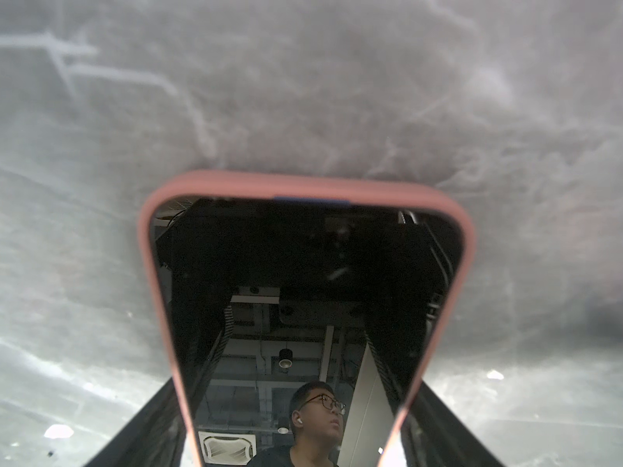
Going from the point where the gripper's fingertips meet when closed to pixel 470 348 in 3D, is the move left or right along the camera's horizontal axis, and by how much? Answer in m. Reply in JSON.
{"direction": "right", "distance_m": 0.058}

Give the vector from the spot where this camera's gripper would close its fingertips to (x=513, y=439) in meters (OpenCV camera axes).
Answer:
(0.090, 0.028, 0.019)

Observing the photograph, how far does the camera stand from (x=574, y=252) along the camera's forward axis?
71mm

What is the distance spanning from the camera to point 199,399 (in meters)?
0.08

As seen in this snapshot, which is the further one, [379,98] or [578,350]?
[578,350]

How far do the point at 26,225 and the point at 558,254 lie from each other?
0.448 ft

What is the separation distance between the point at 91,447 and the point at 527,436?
0.19m

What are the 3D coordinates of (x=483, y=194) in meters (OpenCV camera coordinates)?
(0.040, -0.008, 0.063)

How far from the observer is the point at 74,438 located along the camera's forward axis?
0.342 feet

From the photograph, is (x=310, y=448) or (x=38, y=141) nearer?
(x=38, y=141)

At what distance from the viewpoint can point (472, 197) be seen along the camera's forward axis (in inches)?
2.49

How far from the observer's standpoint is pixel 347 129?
2.17 inches

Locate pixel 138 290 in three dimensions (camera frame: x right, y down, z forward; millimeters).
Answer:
(-50, 15, 71)

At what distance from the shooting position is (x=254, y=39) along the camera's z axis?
0.156 feet

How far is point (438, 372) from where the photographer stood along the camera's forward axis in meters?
0.09

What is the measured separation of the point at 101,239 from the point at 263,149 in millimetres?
48

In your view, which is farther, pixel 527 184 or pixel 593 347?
pixel 593 347

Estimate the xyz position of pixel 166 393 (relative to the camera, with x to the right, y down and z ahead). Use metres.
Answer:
(-0.044, 0.045, 0.075)

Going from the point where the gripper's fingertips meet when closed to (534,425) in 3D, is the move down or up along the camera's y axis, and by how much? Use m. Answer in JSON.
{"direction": "down", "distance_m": 0.019}

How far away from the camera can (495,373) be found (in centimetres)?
9.3

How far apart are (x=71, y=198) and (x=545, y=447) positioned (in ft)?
0.62

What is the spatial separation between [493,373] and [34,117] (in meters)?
0.14

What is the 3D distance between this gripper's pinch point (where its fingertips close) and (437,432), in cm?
4.6

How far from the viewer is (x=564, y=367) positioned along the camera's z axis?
9.2 cm

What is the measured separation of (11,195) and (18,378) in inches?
2.87
